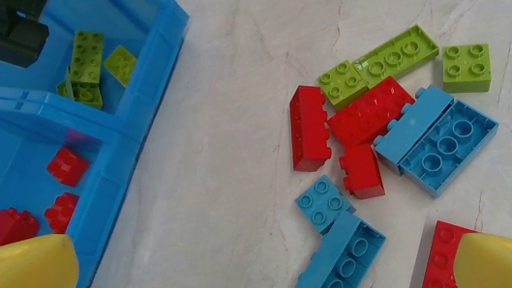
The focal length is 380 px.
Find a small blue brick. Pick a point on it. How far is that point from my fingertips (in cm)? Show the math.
Where the fingertips would meet: pixel (265, 255), depth ≈ 9.3 cm
Small blue brick: pixel (331, 278), depth ≈ 25.2 cm
Ahead = object depth − fingertip depth = 25.2 − 9.3 = 15.9 cm
Right of the fingertips ≈ 4.5 cm
Down from the fingertips ≈ 7.6 cm
Distance = √(ahead² + right² + down²) = √(15.9² + 4.5² + 7.6²) = 18.2 cm
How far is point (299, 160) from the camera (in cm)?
30.0
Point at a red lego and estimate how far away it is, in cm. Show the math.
Location: (361, 122)
Opposite edges: (339, 139), (405, 91)
Span in pixels = √((405 − 339)² + (139 − 91)²) = 82 px
True span ≈ 6.3 cm
Distance from the camera = focal length × true span / span in pixels = 380 × 6.3 / 82 = 29.2 cm
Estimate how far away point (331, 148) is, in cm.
31.7
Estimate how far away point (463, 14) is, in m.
0.32
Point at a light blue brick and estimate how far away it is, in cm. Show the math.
Location: (433, 102)
Opposite edges: (384, 162), (438, 87)
Span in pixels = √((438 − 384)² + (162 − 87)²) = 92 px
True span ≈ 6.6 cm
Distance from the camera = focal length × true span / span in pixels = 380 × 6.6 / 92 = 27.3 cm
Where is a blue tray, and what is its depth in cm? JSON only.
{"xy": [123, 6], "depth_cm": 41.6}
